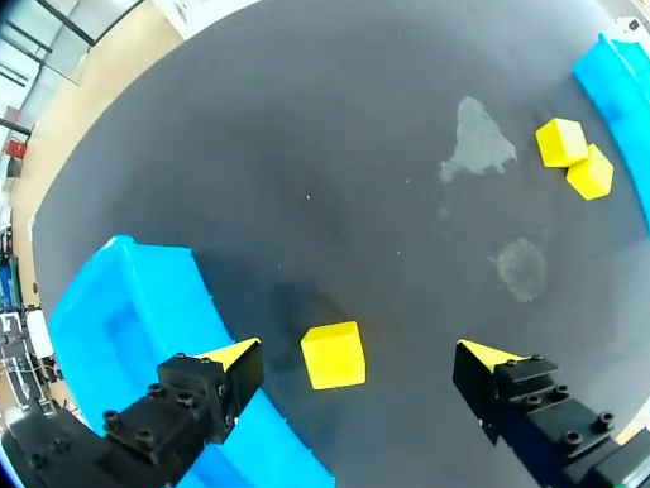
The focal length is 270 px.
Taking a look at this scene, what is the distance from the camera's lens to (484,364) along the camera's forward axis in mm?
77

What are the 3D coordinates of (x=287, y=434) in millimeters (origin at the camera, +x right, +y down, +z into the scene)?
(-31, 135, 154)

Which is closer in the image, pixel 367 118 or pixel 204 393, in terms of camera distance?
pixel 204 393

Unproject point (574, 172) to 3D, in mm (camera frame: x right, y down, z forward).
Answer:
(191, -58, 133)

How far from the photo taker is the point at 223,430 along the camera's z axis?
0.227 ft

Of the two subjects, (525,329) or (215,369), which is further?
(525,329)

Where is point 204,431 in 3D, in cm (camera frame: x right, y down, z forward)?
(-3.8, 5.5, 5.9)

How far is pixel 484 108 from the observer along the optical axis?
15.7cm

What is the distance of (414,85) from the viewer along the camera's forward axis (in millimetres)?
165

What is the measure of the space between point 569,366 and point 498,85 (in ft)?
0.817

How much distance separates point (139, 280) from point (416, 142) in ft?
0.603

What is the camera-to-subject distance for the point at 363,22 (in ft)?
0.570

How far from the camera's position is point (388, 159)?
0.539ft

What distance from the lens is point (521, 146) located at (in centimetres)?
15.2

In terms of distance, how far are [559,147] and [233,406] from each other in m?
0.244

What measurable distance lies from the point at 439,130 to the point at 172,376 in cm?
20.0

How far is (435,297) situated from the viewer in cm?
15.6

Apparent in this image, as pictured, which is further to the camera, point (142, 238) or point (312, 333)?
point (142, 238)

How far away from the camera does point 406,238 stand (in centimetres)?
16.0

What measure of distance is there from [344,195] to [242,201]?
7.0cm

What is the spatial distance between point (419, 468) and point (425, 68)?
322mm
